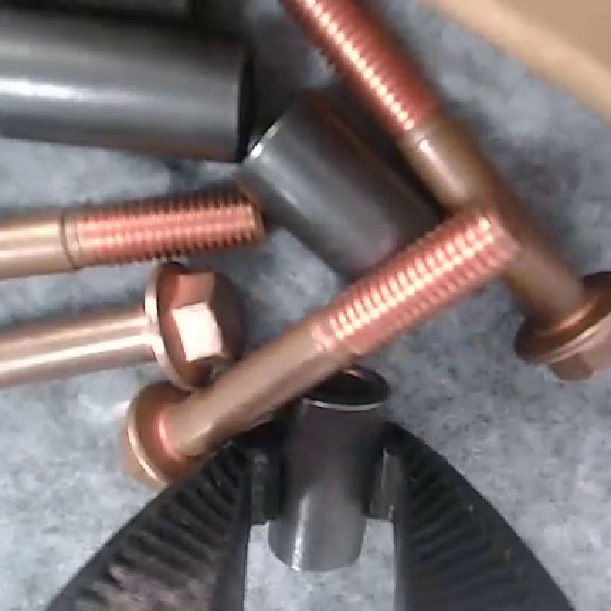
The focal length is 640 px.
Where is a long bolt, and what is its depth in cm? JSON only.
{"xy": [465, 170], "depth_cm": 10.2}
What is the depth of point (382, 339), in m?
0.10
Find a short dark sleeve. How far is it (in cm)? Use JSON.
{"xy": [325, 502], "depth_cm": 11.4}
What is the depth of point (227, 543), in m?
0.09
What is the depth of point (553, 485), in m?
0.14
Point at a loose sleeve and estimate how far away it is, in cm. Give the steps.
Pixel: (325, 186)
Opposite edges: (267, 130), (395, 253)
Size in pixels = √((395 - 267)² + (253 - 130)²) = 178 px
Physical size ≈ 2.6 cm
Distance = focal length · physical size / size in pixels = 640 · 2.6 / 178 = 9.3 cm
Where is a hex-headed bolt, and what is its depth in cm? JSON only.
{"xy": [197, 326], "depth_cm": 10.8}
